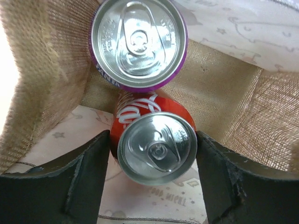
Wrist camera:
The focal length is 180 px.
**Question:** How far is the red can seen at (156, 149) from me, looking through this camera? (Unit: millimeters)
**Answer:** 112 mm

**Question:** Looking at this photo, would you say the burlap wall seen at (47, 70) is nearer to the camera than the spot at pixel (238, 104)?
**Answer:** yes

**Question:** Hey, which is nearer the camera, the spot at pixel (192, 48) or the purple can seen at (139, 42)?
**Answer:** the purple can seen at (139, 42)

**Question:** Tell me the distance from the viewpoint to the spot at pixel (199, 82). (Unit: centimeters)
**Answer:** 22.6 cm

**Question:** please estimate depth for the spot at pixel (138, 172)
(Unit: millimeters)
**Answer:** 115 mm

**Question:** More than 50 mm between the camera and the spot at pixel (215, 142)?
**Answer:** yes

